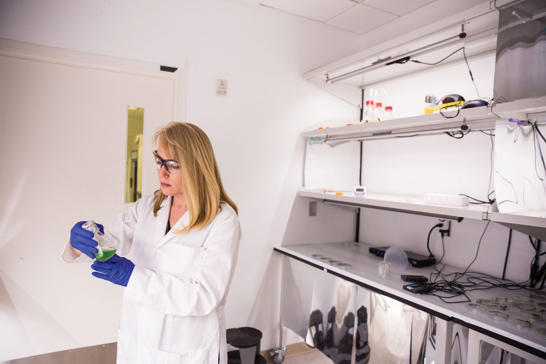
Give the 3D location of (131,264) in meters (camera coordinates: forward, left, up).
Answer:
(1.25, 0.51, -0.30)

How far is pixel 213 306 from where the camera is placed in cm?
121

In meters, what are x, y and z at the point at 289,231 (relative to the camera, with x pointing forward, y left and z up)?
(2.69, -0.13, -0.38)

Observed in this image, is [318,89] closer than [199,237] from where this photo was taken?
No

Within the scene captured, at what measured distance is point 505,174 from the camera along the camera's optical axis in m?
1.52

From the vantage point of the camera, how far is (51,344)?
1.97 meters

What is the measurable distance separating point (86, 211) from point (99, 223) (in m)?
0.10

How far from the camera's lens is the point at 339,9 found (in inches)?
98.1

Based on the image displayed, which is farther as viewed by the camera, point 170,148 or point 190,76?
point 190,76

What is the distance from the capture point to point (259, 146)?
8.29 ft

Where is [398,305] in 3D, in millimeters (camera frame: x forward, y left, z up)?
(1702, -612, -599)

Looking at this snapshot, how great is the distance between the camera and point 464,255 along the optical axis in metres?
2.18

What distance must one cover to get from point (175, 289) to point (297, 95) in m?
1.88

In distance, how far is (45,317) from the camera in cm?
196

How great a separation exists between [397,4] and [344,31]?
0.54 m

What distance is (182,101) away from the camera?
2238 millimetres

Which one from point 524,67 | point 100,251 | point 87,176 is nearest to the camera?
point 100,251

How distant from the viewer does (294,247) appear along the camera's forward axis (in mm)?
2666

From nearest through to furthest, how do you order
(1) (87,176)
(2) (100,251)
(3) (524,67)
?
1. (2) (100,251)
2. (3) (524,67)
3. (1) (87,176)

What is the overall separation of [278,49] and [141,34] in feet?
3.15

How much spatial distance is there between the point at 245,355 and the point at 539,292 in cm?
165

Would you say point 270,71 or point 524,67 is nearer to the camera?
point 524,67

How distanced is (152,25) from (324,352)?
2266 millimetres
